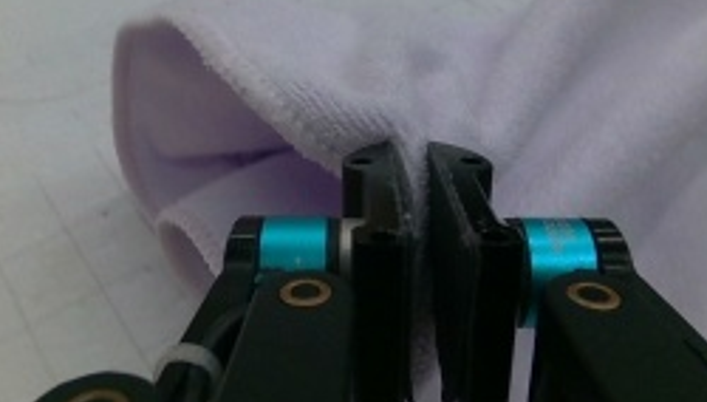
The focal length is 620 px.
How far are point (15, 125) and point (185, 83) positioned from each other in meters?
0.094

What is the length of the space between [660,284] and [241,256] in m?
0.149

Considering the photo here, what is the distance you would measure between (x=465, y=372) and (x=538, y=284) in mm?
15

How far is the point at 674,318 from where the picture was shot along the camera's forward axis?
0.235 ft

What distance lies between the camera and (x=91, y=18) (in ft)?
0.807

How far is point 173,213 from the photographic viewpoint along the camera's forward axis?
145mm

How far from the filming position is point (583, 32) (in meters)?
0.188

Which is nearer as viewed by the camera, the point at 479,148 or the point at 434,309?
the point at 434,309

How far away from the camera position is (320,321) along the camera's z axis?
0.067m

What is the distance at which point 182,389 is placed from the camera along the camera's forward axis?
0.063 meters

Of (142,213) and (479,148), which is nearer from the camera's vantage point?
(479,148)

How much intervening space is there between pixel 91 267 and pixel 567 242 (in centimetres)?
13.7

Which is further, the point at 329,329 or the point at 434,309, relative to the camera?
the point at 434,309

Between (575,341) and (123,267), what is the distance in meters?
0.140

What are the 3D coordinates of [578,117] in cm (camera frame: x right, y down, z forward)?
(6.8, -2.5, 18.4)

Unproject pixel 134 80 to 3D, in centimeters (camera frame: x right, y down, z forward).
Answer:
(-5.3, -2.9, 14.8)

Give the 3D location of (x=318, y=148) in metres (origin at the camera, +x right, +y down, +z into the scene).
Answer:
(-0.007, -0.010, 0.116)

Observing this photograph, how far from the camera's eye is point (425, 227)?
4.02 inches

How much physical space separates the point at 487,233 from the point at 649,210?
147 millimetres

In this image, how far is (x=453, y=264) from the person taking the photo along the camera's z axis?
0.288 feet

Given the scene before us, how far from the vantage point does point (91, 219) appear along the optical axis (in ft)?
0.601

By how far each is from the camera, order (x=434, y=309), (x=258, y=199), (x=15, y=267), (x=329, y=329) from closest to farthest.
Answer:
1. (x=329, y=329)
2. (x=434, y=309)
3. (x=258, y=199)
4. (x=15, y=267)

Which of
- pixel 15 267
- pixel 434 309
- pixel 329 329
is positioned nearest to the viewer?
pixel 329 329
